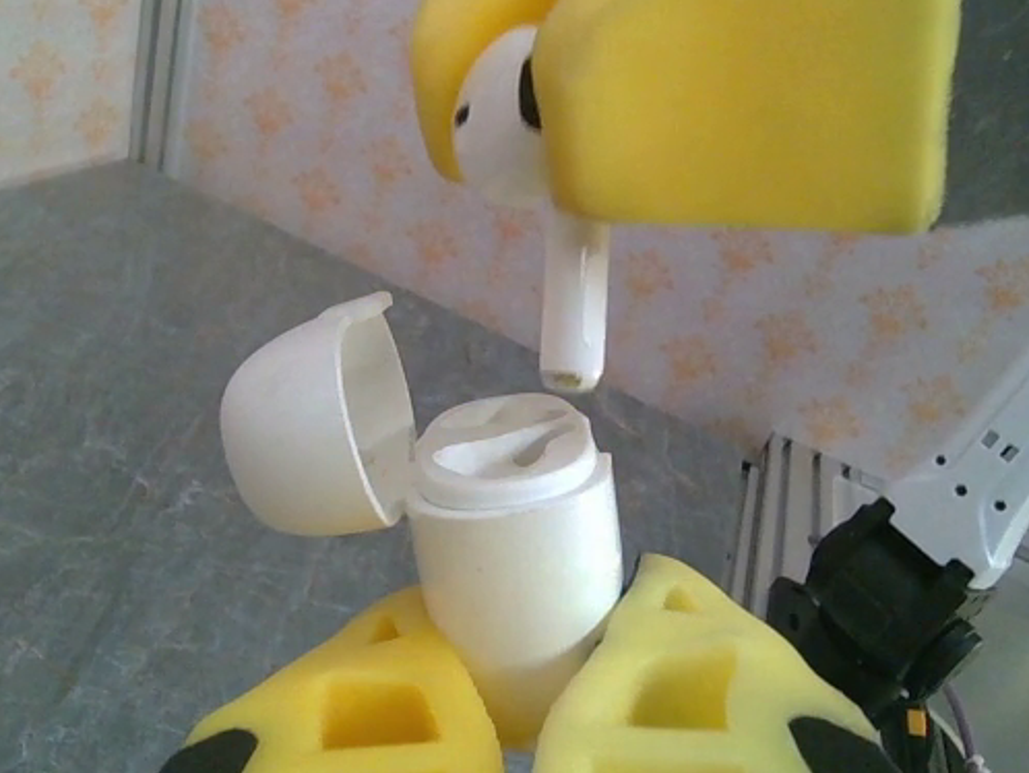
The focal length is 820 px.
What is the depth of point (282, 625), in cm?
44.1
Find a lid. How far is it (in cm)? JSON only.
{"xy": [315, 406], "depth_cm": 7.1}
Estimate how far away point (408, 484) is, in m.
0.08
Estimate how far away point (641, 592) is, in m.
0.08
